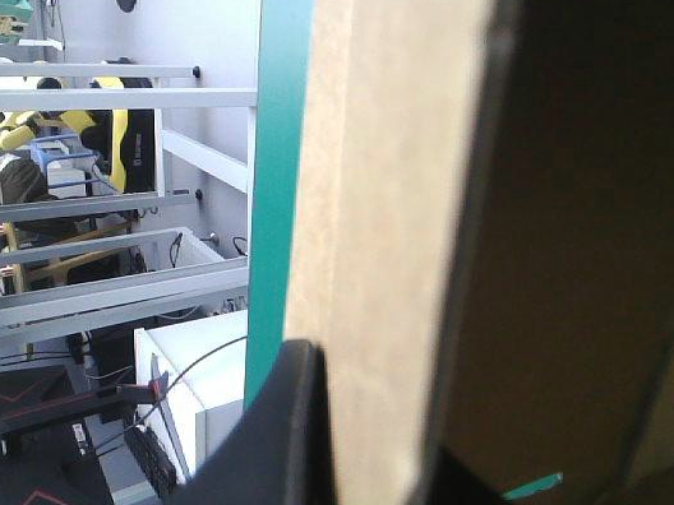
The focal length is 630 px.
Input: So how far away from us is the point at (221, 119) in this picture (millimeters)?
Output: 2196 mm
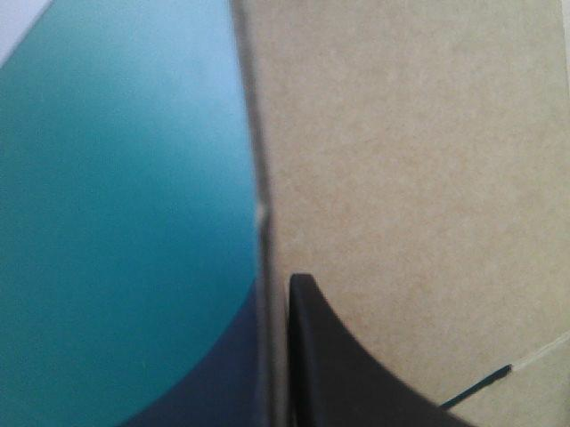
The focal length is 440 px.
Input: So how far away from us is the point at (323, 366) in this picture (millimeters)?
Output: 74 mm
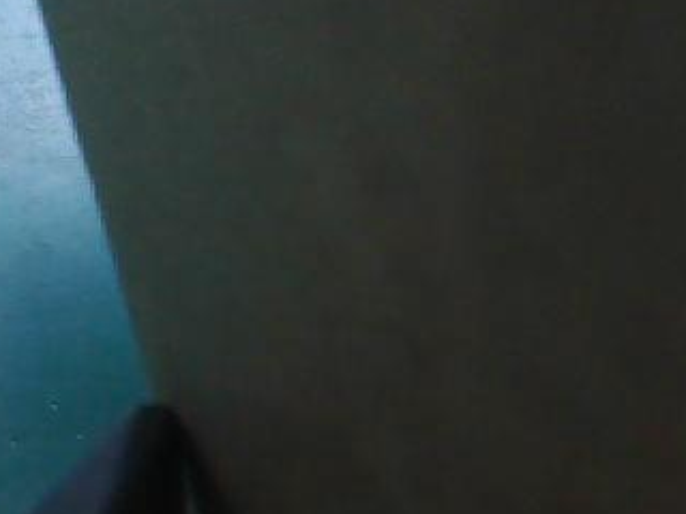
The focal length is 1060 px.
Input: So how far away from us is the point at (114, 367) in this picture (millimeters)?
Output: 294 mm
